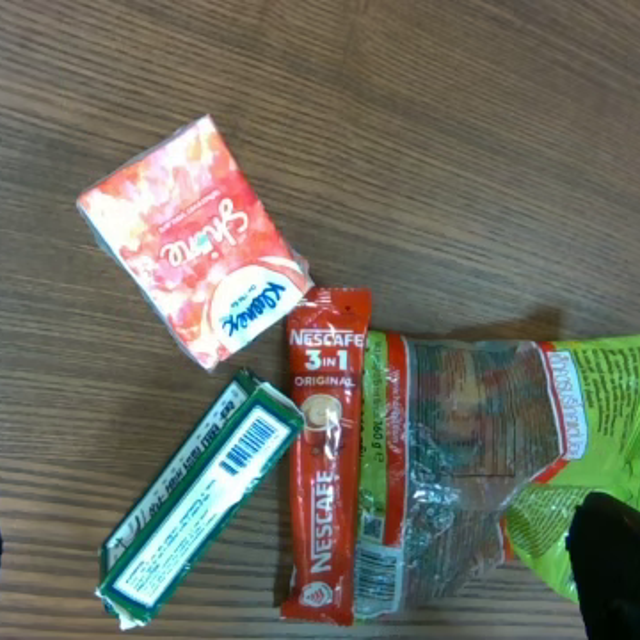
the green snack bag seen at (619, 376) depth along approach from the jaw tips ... 6.0 in
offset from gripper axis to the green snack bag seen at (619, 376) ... 5.9 in to the right, then 2.5 in down
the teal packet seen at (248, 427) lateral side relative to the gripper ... Left
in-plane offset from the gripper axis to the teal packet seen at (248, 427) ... 0.5 in to the left, then 2.1 in down
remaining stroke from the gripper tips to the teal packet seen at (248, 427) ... 3.9 in
